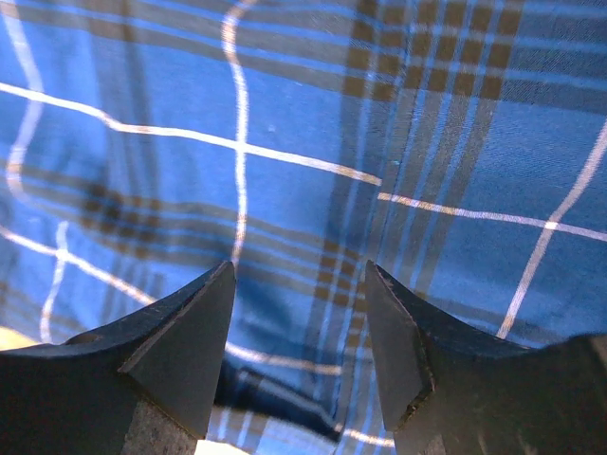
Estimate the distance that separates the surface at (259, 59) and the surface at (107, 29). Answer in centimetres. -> 7.2 centimetres
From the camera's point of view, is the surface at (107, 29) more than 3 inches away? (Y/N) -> Y
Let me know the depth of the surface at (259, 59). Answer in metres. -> 0.148 metres
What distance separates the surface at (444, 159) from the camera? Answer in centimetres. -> 14.9 centimetres
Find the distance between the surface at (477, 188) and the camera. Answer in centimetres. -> 14.9 centimetres
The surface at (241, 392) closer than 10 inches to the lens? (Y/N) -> Y
